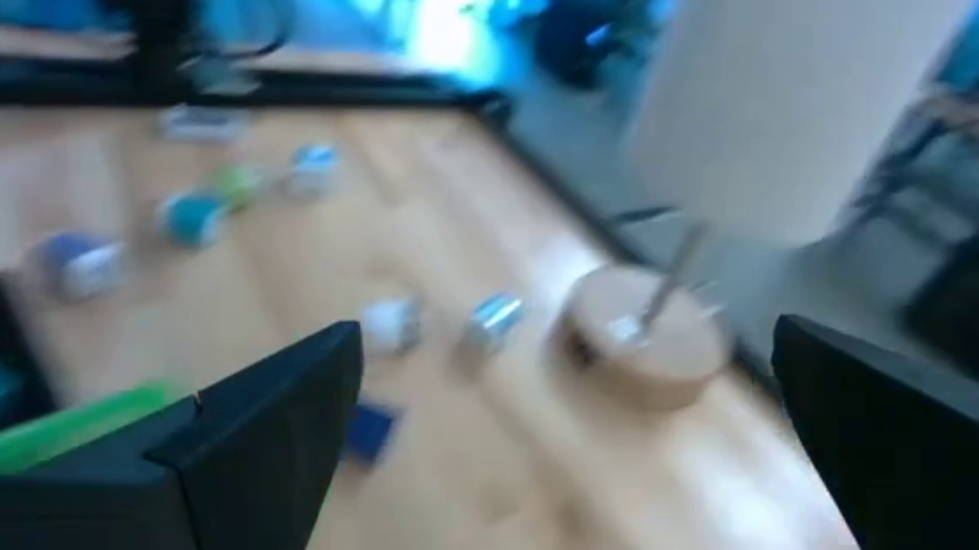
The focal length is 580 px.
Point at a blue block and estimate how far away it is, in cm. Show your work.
Pixel: (375, 417)
Edges: (360, 457), (378, 404)
Size in the image = sqrt((378 - 360)^2 + (457 - 404)^2) = 56 px
Real size: about 3.4 cm
Depth = focal length * real size / size in the image = 580 * 3.4 / 56 = 35.2 cm
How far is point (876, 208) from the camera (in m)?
3.018
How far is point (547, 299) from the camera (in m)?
0.525
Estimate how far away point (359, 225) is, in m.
0.528
